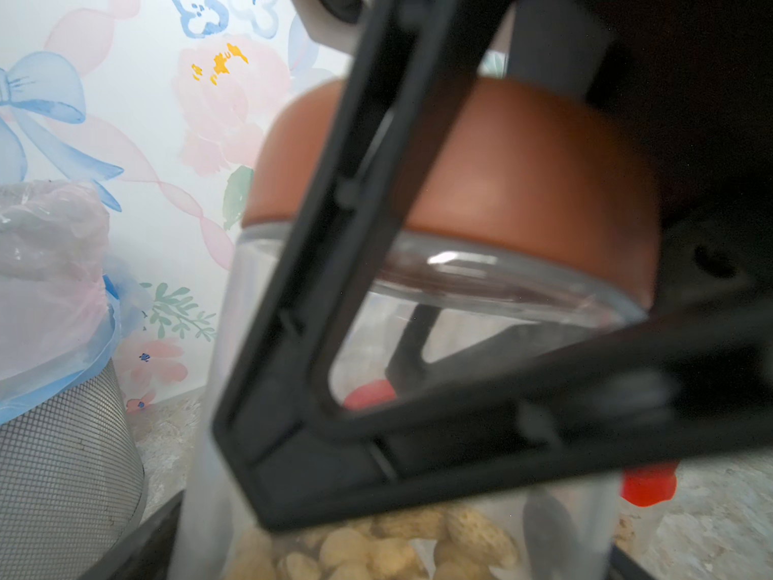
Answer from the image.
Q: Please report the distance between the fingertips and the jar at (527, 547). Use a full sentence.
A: The Euclidean distance from the gripper fingertips to the jar at (527, 547) is 4.6 centimetres.
